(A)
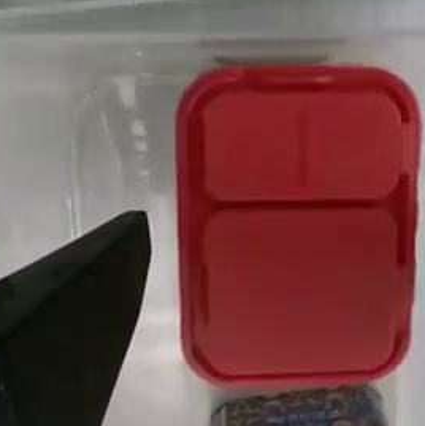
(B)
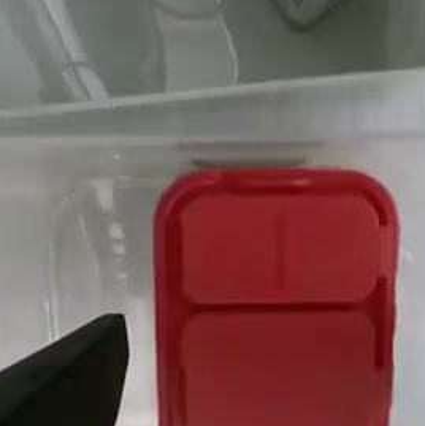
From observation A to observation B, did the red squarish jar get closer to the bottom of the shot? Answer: Yes.
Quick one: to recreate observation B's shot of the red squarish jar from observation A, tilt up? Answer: Yes.
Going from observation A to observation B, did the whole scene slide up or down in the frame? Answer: Down.
